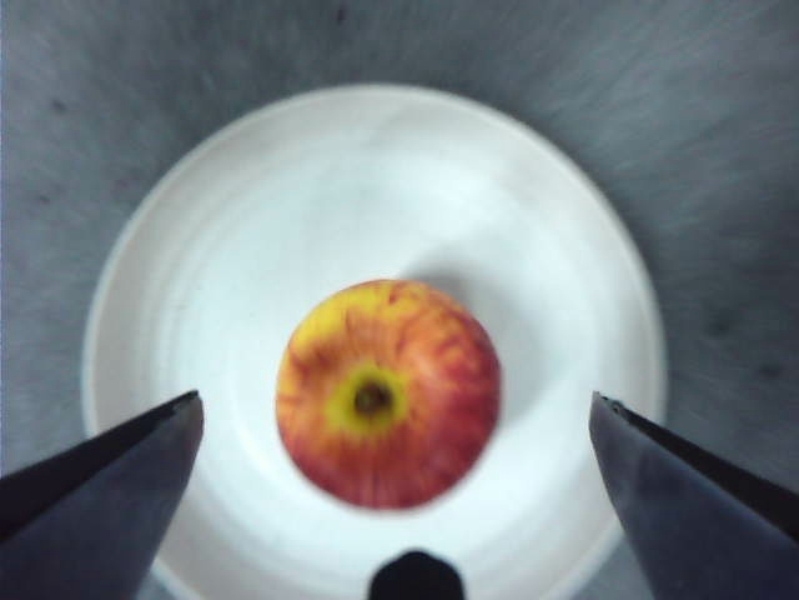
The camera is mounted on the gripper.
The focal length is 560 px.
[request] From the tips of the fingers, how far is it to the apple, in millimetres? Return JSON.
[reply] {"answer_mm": 21}
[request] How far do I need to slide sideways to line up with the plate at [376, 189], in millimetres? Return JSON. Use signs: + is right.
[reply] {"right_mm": -13}
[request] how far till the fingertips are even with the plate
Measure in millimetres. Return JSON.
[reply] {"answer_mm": 107}
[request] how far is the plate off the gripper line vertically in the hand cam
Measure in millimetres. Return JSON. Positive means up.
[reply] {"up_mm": 32}
